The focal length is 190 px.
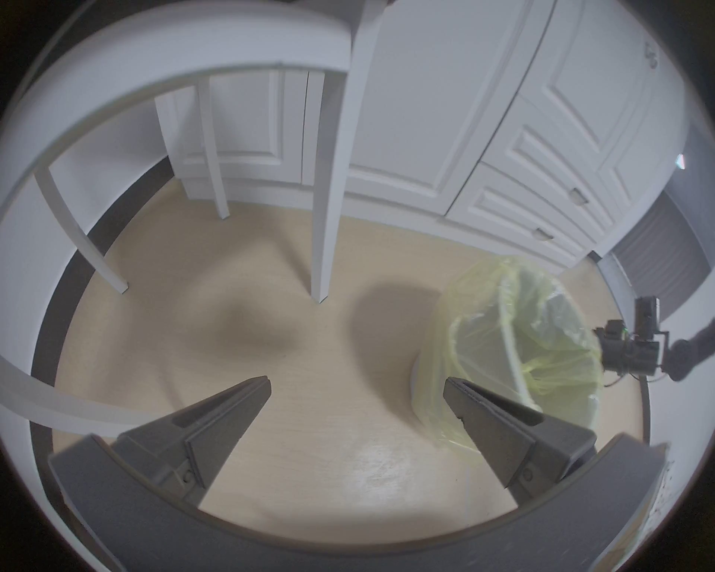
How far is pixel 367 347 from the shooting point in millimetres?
349

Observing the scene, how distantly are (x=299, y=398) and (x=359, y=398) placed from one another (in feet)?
0.321

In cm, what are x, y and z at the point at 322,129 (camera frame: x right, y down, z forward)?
(-3.0, -13.9, 13.9)

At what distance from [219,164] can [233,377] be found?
0.507 meters

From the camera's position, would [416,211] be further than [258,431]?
Yes

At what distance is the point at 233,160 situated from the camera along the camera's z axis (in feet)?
1.251

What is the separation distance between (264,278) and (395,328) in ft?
0.944

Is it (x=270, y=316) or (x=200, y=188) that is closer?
(x=270, y=316)

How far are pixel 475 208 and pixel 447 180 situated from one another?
0.434ft

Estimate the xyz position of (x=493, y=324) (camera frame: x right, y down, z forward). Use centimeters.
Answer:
(12.2, 3.4, 14.9)

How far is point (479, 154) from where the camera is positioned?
347mm

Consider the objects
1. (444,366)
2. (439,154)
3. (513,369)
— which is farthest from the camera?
(439,154)

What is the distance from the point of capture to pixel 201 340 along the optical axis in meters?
0.285

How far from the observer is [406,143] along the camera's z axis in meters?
0.355

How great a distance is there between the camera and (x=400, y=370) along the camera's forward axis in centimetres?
33.6

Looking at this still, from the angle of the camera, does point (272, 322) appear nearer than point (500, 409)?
No

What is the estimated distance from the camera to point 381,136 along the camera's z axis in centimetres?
34.7

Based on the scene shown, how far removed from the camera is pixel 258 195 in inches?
19.05

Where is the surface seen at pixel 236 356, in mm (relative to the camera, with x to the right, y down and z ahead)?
(-207, 120, 288)

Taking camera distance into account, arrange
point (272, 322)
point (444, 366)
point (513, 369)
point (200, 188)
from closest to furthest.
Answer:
point (513, 369)
point (444, 366)
point (272, 322)
point (200, 188)

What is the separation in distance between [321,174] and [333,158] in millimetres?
23

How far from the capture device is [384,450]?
0.255 m

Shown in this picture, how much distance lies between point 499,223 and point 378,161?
0.419 m
